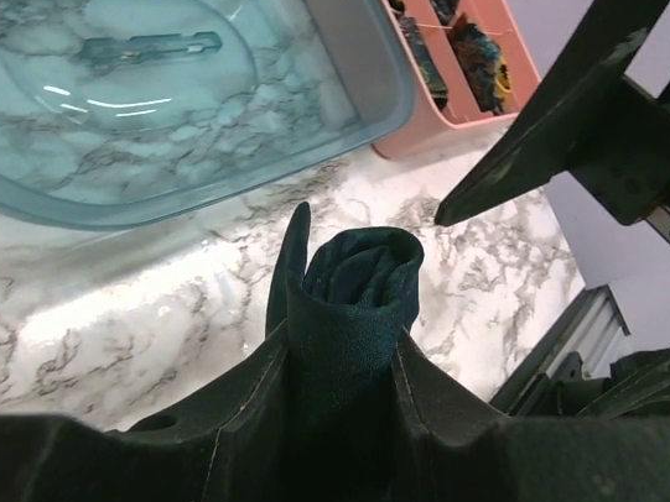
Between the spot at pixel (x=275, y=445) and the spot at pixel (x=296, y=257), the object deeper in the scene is the spot at pixel (x=296, y=257).
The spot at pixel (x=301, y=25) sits 0.469 m from the camera.
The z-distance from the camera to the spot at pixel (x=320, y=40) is 0.481 m.
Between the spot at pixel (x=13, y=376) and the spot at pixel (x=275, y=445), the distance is 0.204 m.
